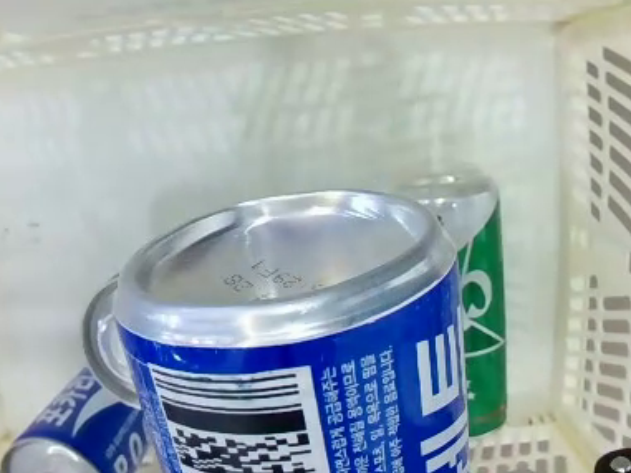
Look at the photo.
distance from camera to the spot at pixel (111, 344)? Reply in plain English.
It's 8.0 inches away.
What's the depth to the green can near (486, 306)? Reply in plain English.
I'd say 11.6 inches.
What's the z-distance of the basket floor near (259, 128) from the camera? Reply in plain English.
Maybe 12.5 inches.
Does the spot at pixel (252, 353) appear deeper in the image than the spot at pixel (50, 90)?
no
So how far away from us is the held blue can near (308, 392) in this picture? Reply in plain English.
3.0 inches.
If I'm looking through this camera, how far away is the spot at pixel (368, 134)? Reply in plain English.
12.5 inches, roughly.
